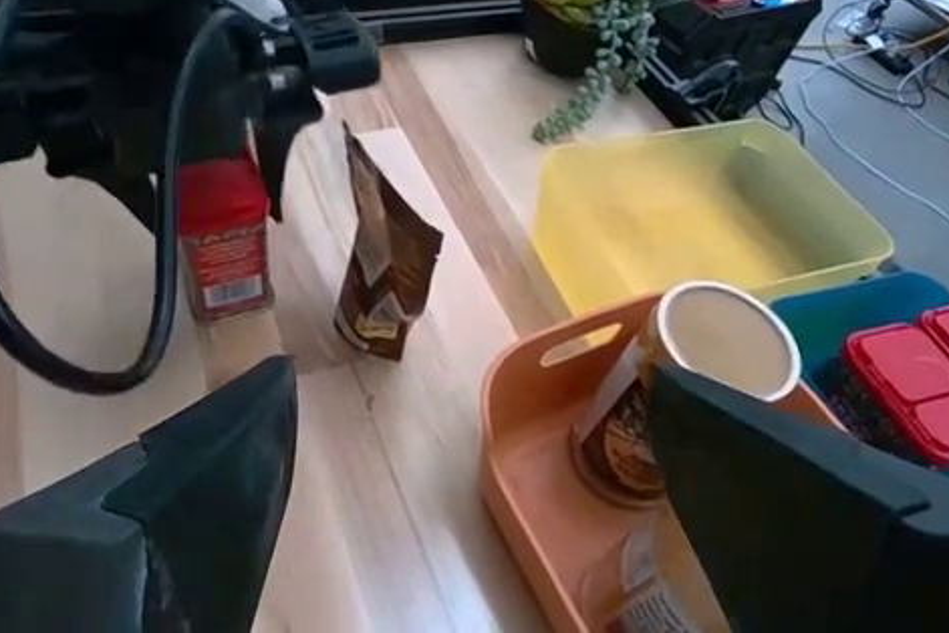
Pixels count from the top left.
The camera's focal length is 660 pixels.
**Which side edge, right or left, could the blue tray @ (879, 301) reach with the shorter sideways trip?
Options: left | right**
right

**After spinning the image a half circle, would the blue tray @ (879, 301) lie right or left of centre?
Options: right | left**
left

